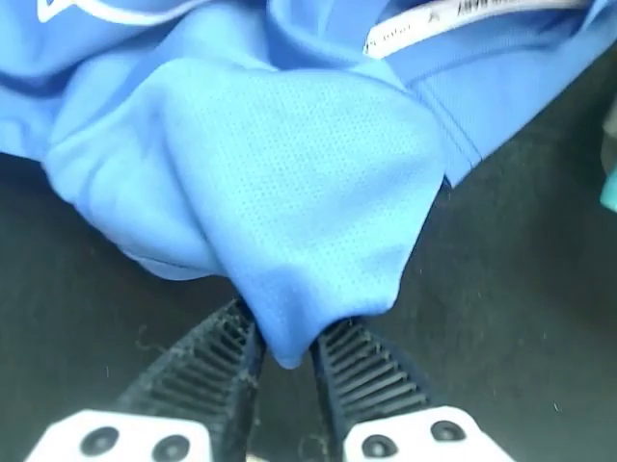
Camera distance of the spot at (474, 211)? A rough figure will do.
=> roughly 0.21 m
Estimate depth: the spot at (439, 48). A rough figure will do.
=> roughly 0.19 m
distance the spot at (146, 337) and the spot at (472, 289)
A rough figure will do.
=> roughly 0.16 m
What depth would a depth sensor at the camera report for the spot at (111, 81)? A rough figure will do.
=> roughly 0.16 m
